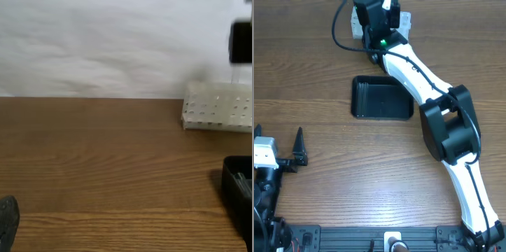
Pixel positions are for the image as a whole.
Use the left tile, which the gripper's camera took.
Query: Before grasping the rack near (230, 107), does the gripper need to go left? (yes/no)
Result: No.
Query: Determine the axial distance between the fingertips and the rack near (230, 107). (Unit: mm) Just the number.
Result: 376
